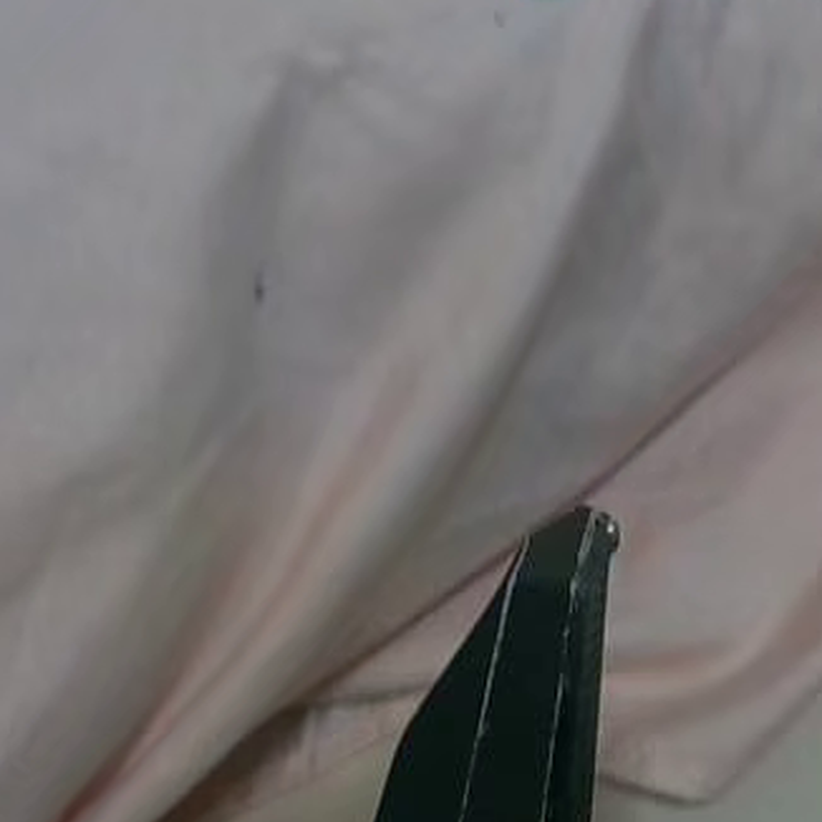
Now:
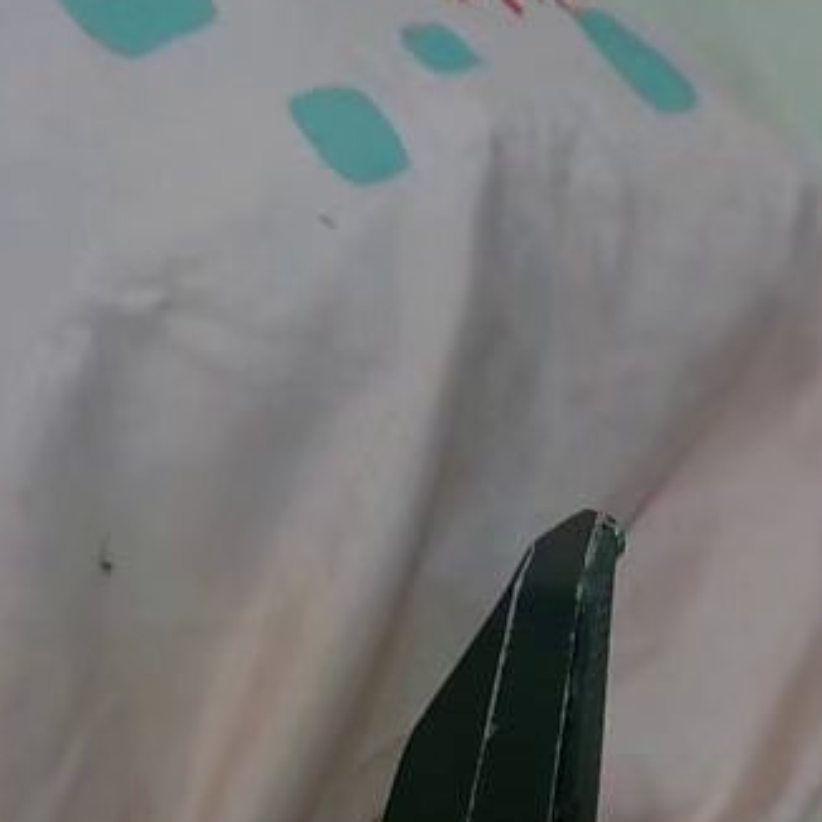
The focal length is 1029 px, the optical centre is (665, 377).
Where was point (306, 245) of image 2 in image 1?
[476, 38]
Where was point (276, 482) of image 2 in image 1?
[415, 252]
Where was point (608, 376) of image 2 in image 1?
[722, 231]
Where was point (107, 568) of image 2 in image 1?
[260, 294]
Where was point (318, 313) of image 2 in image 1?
[478, 104]
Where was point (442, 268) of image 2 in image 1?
[594, 86]
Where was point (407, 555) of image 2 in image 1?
[518, 348]
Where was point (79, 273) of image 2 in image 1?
[273, 22]
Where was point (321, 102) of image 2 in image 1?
out of view
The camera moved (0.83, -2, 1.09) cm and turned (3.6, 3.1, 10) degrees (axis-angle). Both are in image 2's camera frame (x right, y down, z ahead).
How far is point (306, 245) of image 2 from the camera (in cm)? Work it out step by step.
Match in image 1: (476, 38)
Lens distortion: small
Corrected for the turn = (476, 38) rotated by (-3.6, -3.1, -10) degrees = (371, 146)
Shift in y = 146 - 245 = -99 px
Pixels from centre = 146 - 377 = -231 px
Depth = (focal length · move down - pixels from centre · move ahead) / shift = (1029 · (-2) - (-231) · 1.09) / (-99) = (-2058 - (-251.79)) / (-99) = -1806.21 / (-99) = 18.2 cm
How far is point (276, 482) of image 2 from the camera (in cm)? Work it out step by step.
Match in image 1: (415, 252)
Lens distortion: small
Corrected for the turn = (415, 252) rotated by (-3.6, -3.1, -10) degrees = (344, 366)
Shift in y = 366 - 482 = -116 px
Pixels from centre = 366 - 377 = -11 px
Depth = (focal length · move down - pixels from centre · move ahead) / shift = (1029 · (-2) - (-11) · 1.09) / (-116) = (-2058 - (-11.99)) / (-116) = -2046.01 / (-116) = 17.6 cm
